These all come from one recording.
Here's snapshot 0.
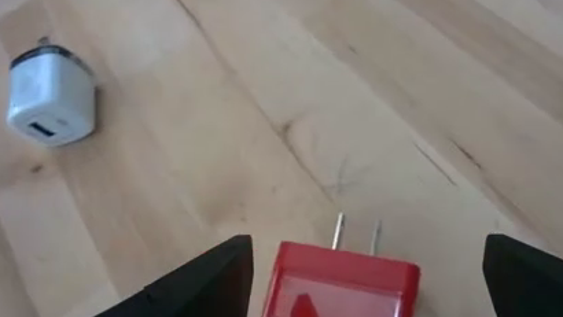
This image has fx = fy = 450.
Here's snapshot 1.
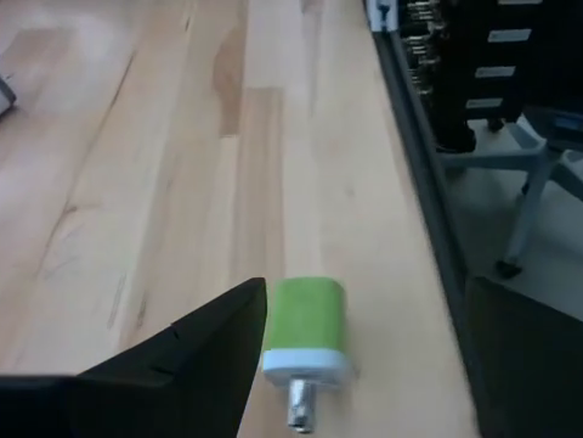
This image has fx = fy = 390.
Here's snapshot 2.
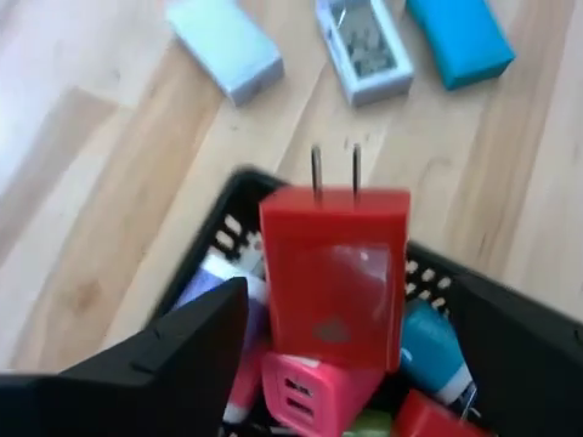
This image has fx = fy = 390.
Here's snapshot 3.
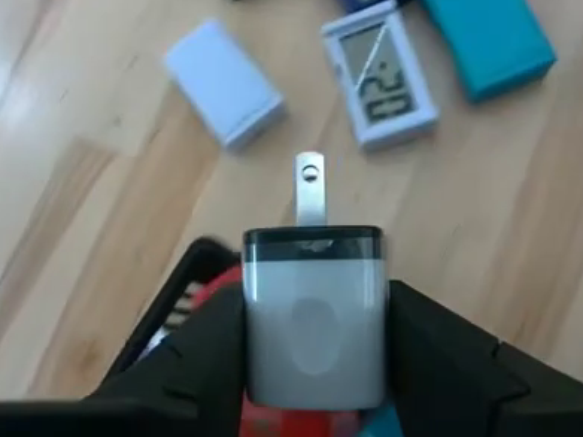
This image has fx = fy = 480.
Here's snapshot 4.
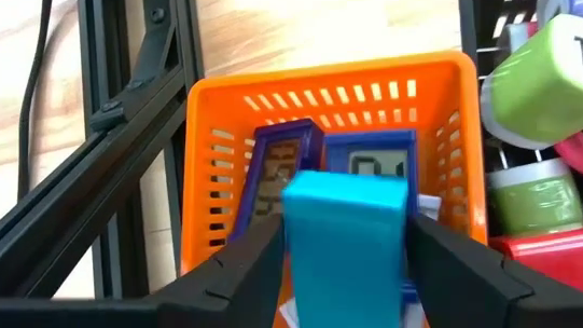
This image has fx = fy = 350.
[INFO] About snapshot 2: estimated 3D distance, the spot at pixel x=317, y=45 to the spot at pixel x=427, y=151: 8.6 cm
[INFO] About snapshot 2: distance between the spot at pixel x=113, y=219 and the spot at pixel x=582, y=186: 24.5 cm
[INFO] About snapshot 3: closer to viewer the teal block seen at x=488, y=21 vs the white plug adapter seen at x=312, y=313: The white plug adapter
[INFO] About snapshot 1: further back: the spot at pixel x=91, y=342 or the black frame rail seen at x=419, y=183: The black frame rail seen at x=419, y=183
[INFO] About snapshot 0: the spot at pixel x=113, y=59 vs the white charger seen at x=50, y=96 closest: The white charger seen at x=50, y=96
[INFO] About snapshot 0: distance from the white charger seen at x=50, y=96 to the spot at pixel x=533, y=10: 21.8 cm
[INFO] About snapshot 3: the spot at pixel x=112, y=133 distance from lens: 25.5 cm
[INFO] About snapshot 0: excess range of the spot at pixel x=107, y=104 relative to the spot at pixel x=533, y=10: 3.6 cm
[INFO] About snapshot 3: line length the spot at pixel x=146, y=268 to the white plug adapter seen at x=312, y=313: 16.6 cm
